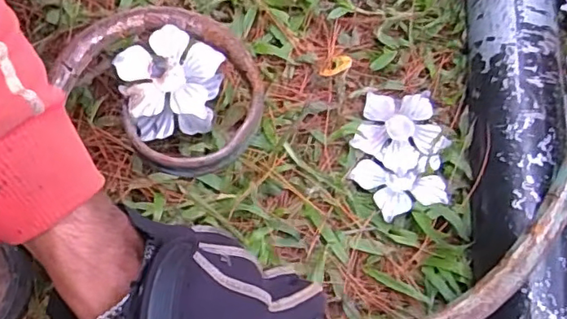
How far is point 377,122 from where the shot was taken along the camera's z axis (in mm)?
489

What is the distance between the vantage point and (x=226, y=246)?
33.1 centimetres

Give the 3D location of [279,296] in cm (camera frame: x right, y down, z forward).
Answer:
(-0.2, 8.1, 32.8)

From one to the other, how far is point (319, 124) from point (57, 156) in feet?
0.89

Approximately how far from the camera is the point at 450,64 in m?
0.52

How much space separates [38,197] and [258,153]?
0.24 metres

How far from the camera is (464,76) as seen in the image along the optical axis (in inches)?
20.22

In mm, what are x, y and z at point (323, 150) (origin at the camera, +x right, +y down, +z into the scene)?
(35, -8, 484)

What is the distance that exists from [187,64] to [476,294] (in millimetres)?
263

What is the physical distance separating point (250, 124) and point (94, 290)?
0.596 feet

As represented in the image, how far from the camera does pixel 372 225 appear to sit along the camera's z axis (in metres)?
0.46

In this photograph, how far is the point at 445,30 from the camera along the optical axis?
0.53 meters

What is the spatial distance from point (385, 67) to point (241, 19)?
0.482 ft

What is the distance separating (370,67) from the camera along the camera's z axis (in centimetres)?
51.4

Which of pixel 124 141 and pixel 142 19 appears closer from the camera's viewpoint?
pixel 142 19

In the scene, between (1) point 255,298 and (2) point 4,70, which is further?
(1) point 255,298

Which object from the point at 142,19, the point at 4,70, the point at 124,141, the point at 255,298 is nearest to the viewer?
the point at 4,70

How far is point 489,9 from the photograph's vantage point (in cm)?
48.4

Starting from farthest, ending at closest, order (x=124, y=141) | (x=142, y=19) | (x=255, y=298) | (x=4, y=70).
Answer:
(x=124, y=141)
(x=142, y=19)
(x=255, y=298)
(x=4, y=70)

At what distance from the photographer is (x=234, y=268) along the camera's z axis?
0.32m

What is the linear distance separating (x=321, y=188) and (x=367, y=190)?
40mm

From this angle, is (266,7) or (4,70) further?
(266,7)

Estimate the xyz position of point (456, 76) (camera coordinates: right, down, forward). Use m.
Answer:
(0.160, -0.077, 0.512)
